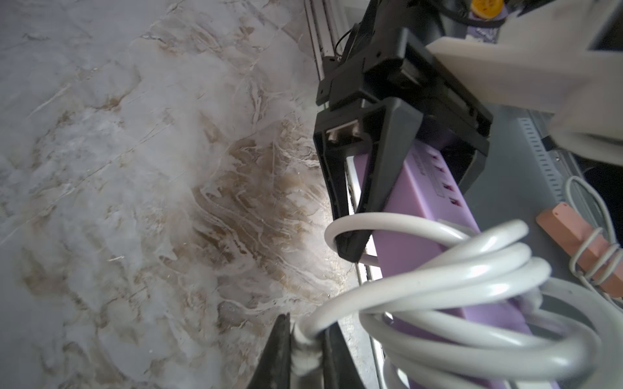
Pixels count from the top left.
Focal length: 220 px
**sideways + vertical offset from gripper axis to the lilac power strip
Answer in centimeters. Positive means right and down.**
[5.6, -4.4]

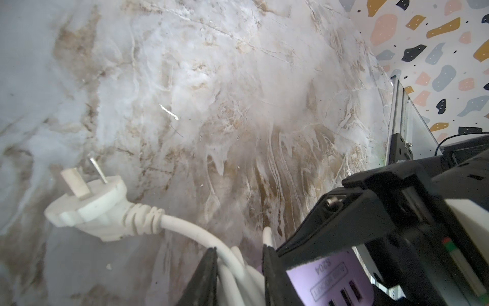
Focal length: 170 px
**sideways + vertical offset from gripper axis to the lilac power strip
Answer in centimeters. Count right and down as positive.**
[5.6, 2.6]

